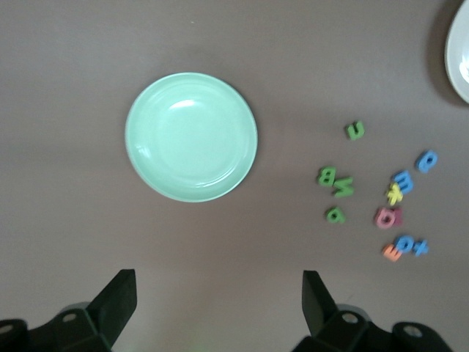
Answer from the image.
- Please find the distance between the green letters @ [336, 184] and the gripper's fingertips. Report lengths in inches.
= 14.5
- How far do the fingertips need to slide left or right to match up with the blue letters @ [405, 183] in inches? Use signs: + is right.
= 11.9
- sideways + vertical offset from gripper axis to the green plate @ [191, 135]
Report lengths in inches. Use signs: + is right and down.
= (-2.5, -4.2)
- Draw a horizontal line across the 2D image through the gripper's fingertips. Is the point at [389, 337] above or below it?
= below
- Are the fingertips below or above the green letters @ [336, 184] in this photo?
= below
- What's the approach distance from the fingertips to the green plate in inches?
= 11.8
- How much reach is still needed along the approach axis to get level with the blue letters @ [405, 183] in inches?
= 12.9
